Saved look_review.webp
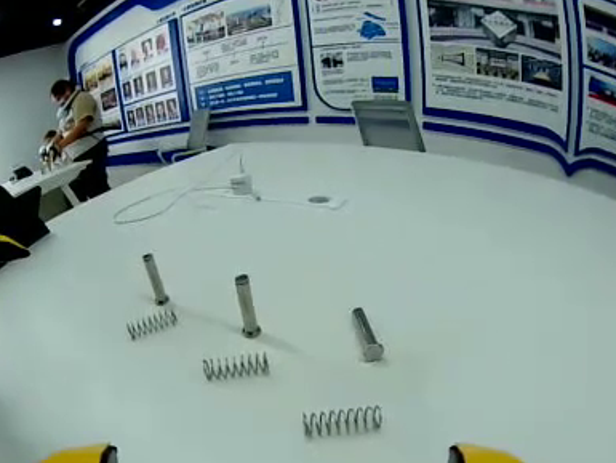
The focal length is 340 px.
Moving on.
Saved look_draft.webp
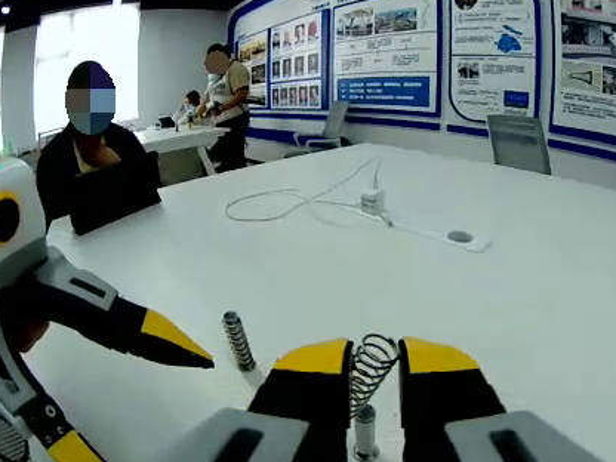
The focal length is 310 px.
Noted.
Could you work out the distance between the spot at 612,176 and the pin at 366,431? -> 84.7 inches
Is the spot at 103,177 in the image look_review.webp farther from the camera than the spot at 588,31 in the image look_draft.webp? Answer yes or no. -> Yes
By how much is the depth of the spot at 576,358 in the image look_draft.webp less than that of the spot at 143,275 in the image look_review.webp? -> 8.4 inches
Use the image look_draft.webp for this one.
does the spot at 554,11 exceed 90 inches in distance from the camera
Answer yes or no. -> No
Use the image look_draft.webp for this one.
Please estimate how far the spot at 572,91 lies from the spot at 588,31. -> 16.9 inches
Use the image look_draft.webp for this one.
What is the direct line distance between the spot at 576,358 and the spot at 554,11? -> 84.0 inches
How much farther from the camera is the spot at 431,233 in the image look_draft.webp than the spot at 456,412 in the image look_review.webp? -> 10.4 inches
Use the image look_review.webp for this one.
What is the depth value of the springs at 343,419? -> 7.9 inches
